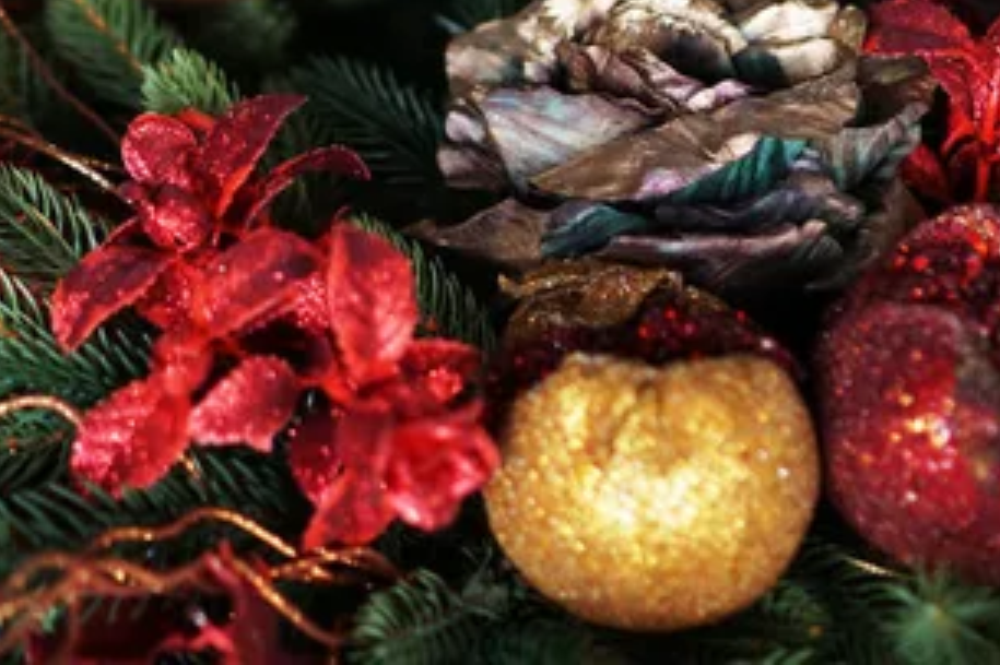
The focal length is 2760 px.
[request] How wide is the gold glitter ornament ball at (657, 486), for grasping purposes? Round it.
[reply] Approximately 6 centimeters.
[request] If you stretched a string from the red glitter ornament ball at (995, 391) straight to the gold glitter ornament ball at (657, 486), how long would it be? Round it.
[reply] Around 6 centimeters.
